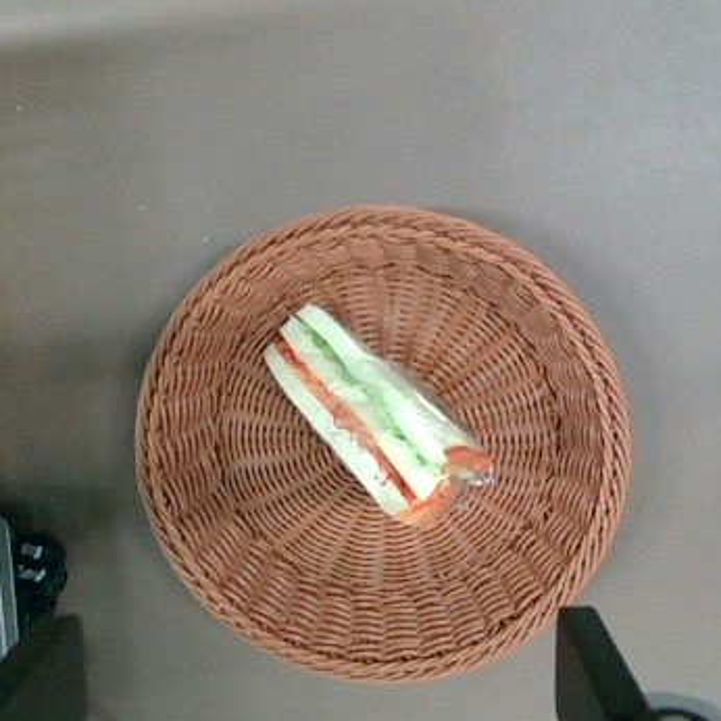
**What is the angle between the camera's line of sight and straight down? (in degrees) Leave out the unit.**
12

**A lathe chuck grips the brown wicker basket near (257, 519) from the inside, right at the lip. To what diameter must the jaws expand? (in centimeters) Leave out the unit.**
27

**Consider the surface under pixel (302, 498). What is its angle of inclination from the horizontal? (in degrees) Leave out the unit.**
3

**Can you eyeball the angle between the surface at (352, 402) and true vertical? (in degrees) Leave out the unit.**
43

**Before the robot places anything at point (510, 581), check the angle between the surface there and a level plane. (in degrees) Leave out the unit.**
55

